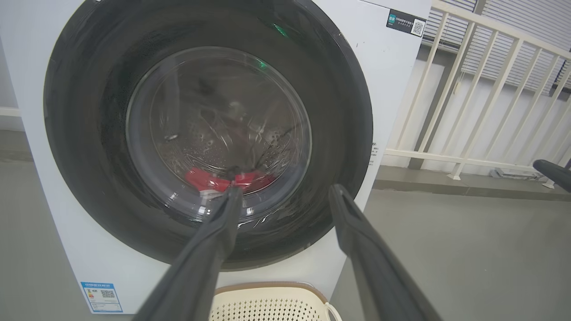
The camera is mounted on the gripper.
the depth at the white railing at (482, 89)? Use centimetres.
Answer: Its depth is about 129.5 centimetres.
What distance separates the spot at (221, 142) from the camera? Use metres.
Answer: About 0.438 metres.
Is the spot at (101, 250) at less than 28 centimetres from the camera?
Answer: no
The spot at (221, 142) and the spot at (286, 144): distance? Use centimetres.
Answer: Somewhere around 13.3 centimetres.
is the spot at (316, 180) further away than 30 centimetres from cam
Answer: yes
